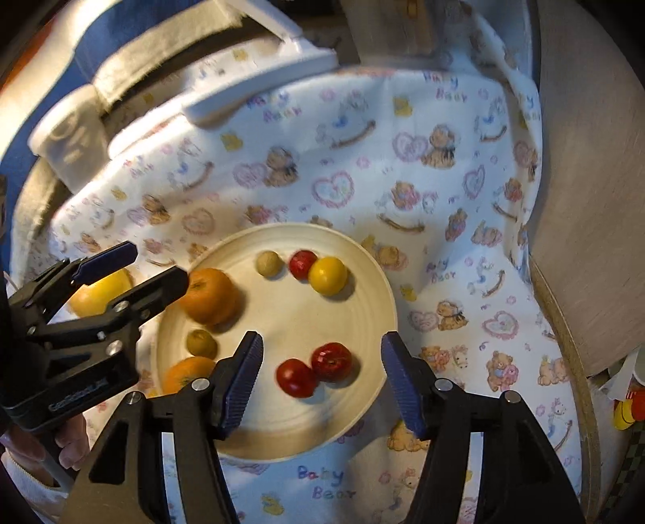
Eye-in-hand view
Taking the point at x=198, y=376 as the reference, how far behind it is the point at x=267, y=132 in depth? In cm, please. A rough figure will do.

3 cm

In terms of distance from the camera, does the point at x=354, y=411 exceed the small yellow fruit near x=327, y=275?

No

Does the cream plate near x=368, y=261 lie beyond 7.4 cm of the camera?

Yes

In this image, which is closer: the point at x=244, y=105 or the point at x=356, y=170?

The point at x=244, y=105

For this image, is the camera closer to the point at x=315, y=74 or not, when compared with the point at x=505, y=318?

Yes

